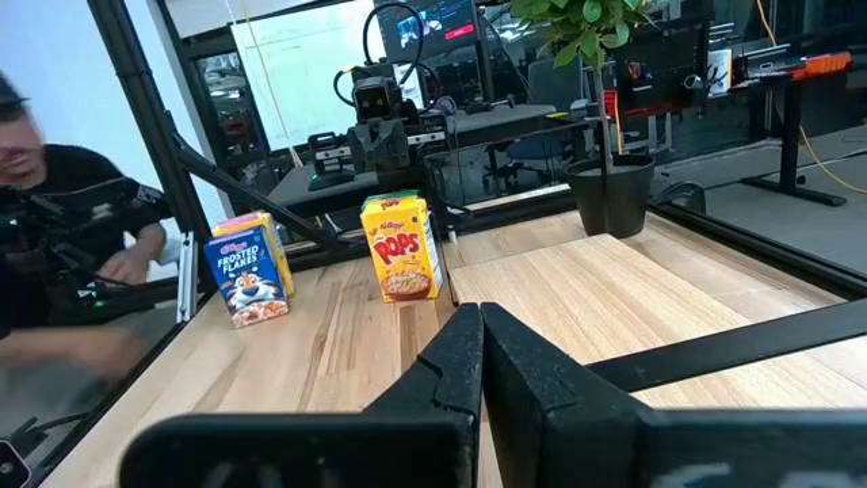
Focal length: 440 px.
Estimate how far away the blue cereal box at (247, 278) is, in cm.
59.0
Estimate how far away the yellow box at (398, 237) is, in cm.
55.1
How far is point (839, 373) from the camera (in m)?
0.309
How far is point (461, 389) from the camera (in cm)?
6.4
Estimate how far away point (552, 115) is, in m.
1.157
